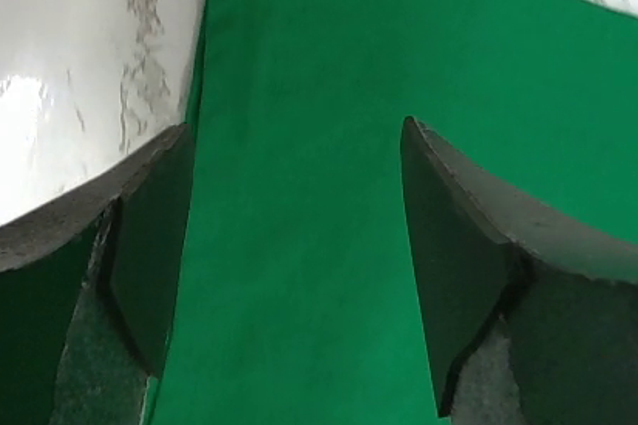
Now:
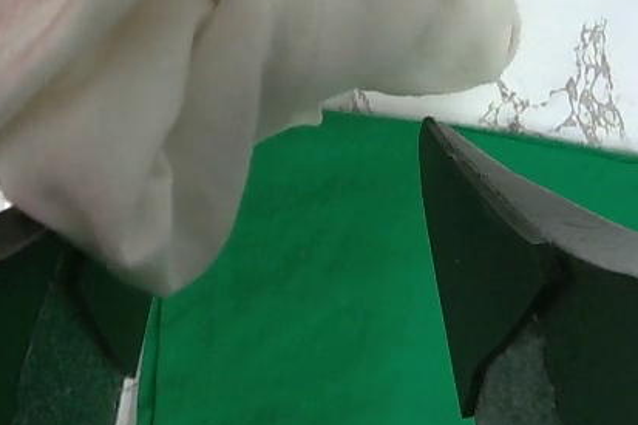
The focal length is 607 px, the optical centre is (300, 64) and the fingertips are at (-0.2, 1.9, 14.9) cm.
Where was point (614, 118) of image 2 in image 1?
out of view
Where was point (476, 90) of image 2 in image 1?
out of view
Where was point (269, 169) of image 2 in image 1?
out of view
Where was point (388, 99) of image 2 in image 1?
out of view
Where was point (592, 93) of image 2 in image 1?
out of view
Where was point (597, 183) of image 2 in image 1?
[600, 36]
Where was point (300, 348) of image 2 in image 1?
[325, 157]
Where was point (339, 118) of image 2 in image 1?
out of view
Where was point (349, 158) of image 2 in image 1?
out of view
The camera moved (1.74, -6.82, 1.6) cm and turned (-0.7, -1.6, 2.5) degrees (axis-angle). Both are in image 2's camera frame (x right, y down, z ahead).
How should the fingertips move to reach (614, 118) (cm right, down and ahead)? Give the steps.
In image 1: out of view, so can't triangulate
Estimated depth: about 24.5 cm
Right of the camera = (x - centre x) * depth / focal length = (614 - 300) * 24.5 / 607 = 12.7 cm
Down from the camera = (y - centre y) * depth / focal length = (118 - 64) * 24.5 / 607 = 2.2 cm
From the fingertips = (right, down, depth) - fingertips = (12.7, 2.2, 24.5) - (-0.2, 1.9, 14.9) = (12.9, 0.3, 9.6) cm
Between the fingers? no
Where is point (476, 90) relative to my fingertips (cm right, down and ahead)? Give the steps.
In image 1: out of view, so can't triangulate
Estimated depth: about 22.8 cm
Right of the camera = (x - centre x) * depth / focal length = (476 - 300) * 22.8 / 607 = 6.6 cm
Down from the camera = (y - centre y) * depth / focal length = (90 - 64) * 22.8 / 607 = 1.0 cm
From the fingertips = (right, down, depth) - fingertips = (6.6, 1.0, 22.8) - (-0.2, 1.9, 14.9) = (6.8, -0.9, 7.9) cm
Between the fingers? no
